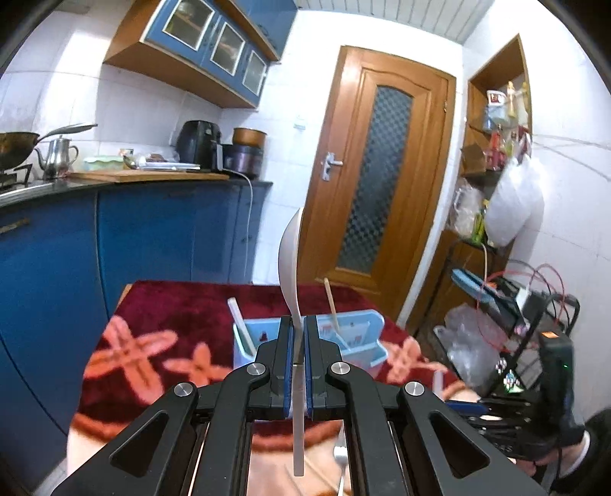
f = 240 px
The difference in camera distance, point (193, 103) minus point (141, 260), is 50 cm.
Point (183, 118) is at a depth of 113 cm.
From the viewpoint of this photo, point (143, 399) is 19 cm away.
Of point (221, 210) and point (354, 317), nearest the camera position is point (354, 317).
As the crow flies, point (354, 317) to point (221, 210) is 96 cm.
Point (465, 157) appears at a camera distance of 107 cm.
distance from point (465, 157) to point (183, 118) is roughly 174 cm
